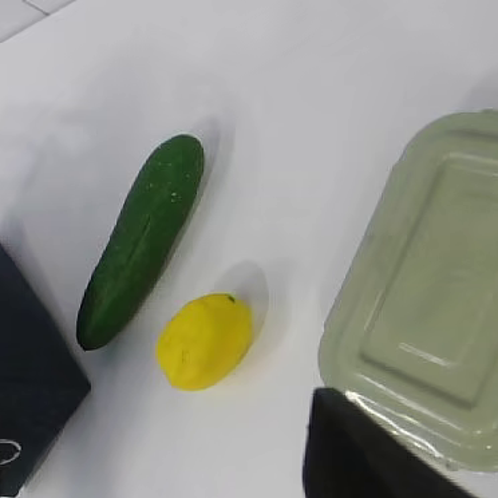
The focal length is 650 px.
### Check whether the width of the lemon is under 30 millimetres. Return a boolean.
False

